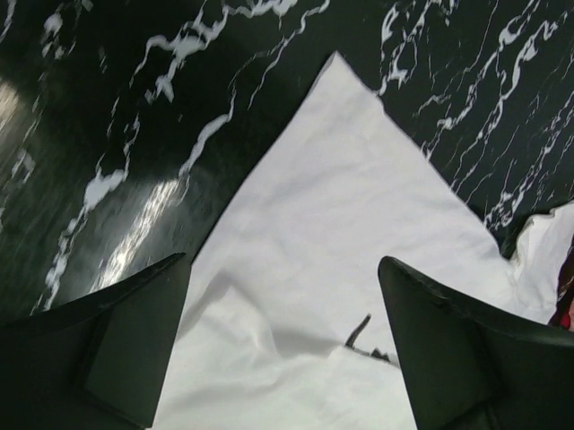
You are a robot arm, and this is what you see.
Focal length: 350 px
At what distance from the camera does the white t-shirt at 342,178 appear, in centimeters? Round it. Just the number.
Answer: 29
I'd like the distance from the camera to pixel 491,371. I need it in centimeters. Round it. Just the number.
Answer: 7
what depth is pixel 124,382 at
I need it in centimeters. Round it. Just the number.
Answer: 9
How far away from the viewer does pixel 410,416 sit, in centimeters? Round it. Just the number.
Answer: 49
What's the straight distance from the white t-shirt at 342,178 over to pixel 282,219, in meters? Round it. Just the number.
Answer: 0.06
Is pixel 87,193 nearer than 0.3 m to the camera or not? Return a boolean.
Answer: True
